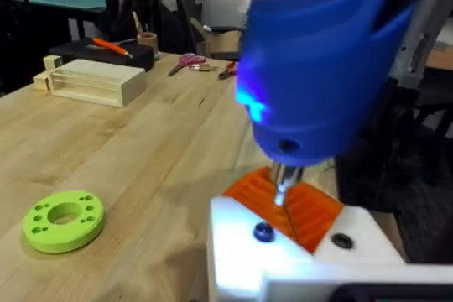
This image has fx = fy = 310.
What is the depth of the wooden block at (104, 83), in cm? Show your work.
True size ≈ 21.2 cm
Edges: (49, 76), (145, 89)
Size in the image = √((145 − 49)² + (89 − 76)²) = 97 px
Depth = focal length × true size ÷ size in the image = 310 × 21.2 ÷ 97 = 67.8 cm
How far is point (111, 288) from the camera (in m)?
0.303
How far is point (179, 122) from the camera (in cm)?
60.3
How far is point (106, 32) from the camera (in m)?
1.674
